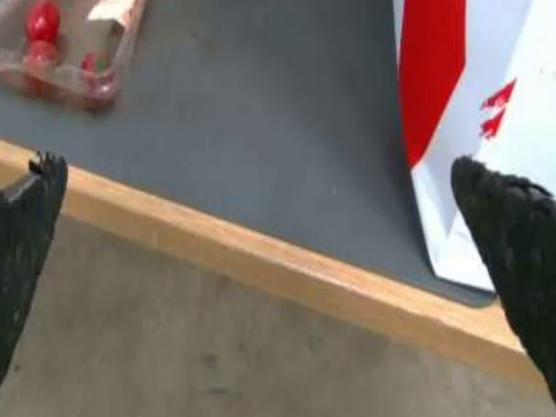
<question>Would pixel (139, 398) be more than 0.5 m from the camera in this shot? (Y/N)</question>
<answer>Y</answer>
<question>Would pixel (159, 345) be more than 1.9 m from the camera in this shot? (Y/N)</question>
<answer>N</answer>
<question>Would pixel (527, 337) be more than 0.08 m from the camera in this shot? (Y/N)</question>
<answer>Y</answer>
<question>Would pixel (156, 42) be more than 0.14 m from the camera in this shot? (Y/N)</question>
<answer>Y</answer>
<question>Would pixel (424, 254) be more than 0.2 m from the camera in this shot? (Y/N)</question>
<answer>Y</answer>
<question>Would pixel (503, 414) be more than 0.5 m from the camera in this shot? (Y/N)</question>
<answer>Y</answer>
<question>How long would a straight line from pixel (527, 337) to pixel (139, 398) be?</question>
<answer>1.007 m</answer>
